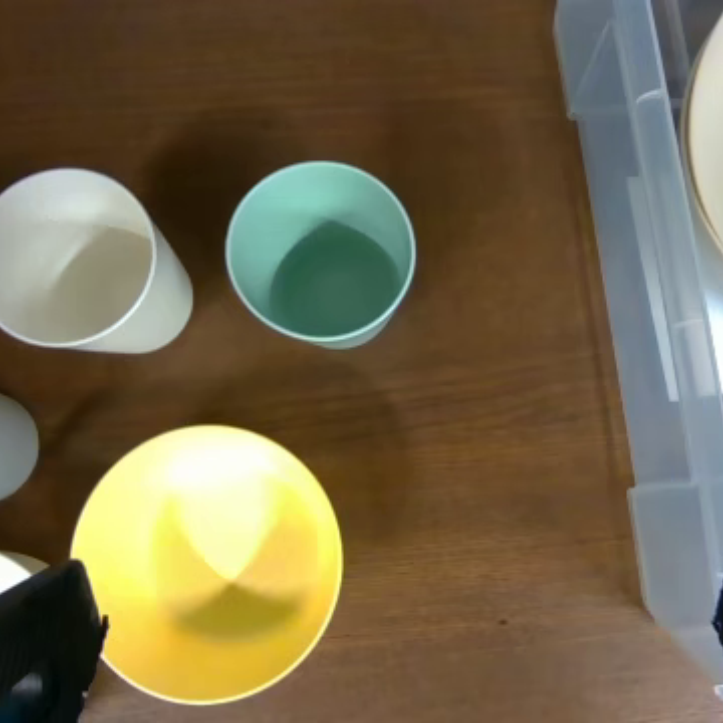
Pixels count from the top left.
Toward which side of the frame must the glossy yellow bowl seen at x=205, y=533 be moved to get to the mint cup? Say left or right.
right
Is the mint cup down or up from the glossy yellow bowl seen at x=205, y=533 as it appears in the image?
up
